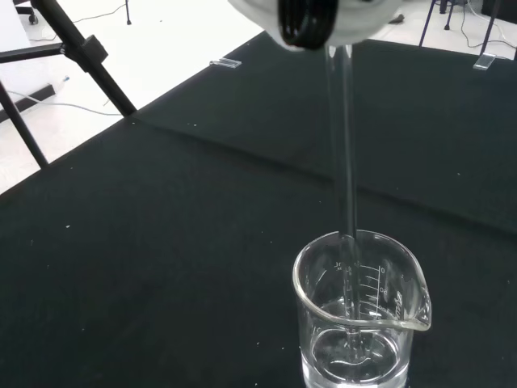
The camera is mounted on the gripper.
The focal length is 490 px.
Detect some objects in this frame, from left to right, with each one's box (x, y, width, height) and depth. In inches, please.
black tripod: [0, 0, 136, 168]; 24.2 in
clear glass beaker: [292, 230, 139, 158]; 10.6 in

